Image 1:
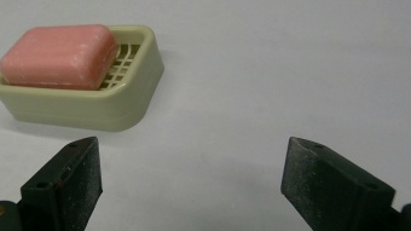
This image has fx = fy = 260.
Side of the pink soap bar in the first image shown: left.
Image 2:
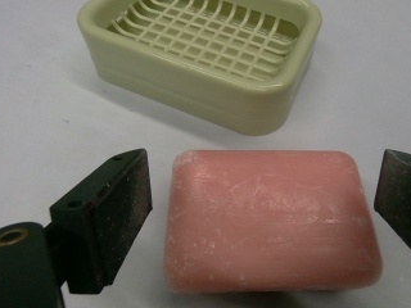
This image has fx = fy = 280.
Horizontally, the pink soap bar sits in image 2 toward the right.
